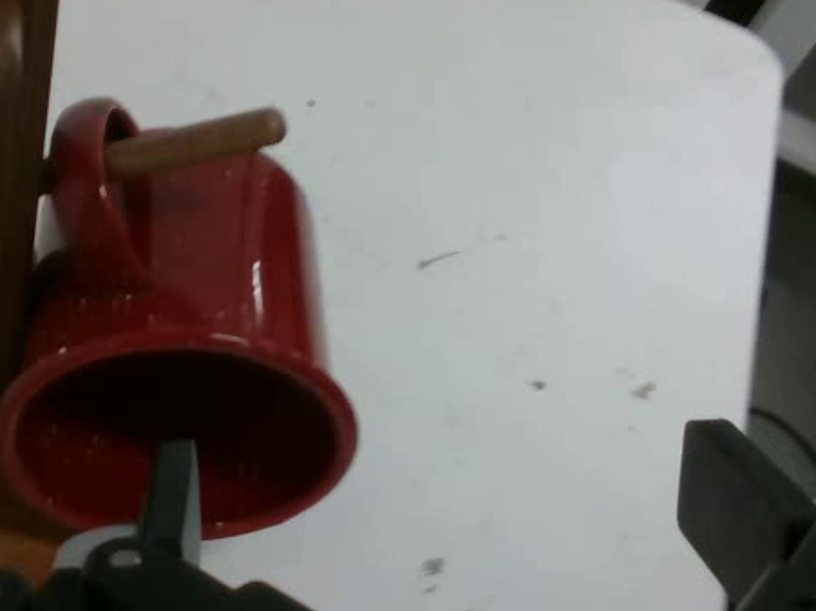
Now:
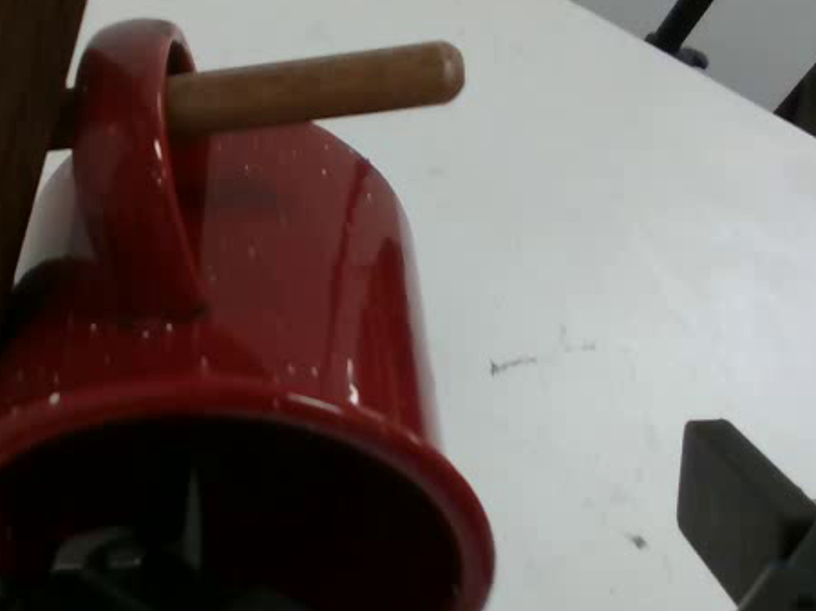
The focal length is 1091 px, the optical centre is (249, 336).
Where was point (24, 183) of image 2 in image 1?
[26, 224]
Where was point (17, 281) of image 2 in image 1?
[35, 265]
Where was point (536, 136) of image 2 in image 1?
[459, 58]
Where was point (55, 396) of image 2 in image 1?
[63, 349]
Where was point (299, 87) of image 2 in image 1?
[184, 146]
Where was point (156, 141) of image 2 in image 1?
[101, 188]
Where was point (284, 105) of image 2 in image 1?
[177, 157]
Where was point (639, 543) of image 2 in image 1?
[539, 385]
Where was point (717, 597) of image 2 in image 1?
[598, 423]
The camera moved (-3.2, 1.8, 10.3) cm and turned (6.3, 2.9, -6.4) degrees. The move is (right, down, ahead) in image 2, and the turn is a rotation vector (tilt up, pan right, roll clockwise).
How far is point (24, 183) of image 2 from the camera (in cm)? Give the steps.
Match in image 1: (26, 224)
Lens distortion: small
Corrected for the turn = (26, 224) rotated by (-6.3, -2.9, 6.4) degrees = (-23, 316)
Disparity in y = 316 - 183 = 133 px
Pixels from centre = 316 - 336 = -20 px
Depth = (focal length * move down - pixels from centre * move ahead) / disparity = (1091 * 1.8 - (-20) * 10.3) / 133 = (1963.8 - (-206)) / 133 = 2169.8 / 133 = 16.3 cm
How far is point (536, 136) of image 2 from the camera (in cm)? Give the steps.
Match in image 1: (459, 58)
Lens distortion: small
Corrected for the turn = (459, 58) rotated by (-6.3, -2.9, 6.4) degrees = (421, 206)
Disparity in x = 421 - 536 = -115 px
Pixels from centre = 421 - 249 = 172 px
Depth = (focal length * move right - pixels from centre * move ahead) / disparity = (1091 * (-3.2) - 172 * 10.3) / (-115) = (-3491.2 - 1771.6) / (-115) = -5262.8 / (-115) = 45.8 cm
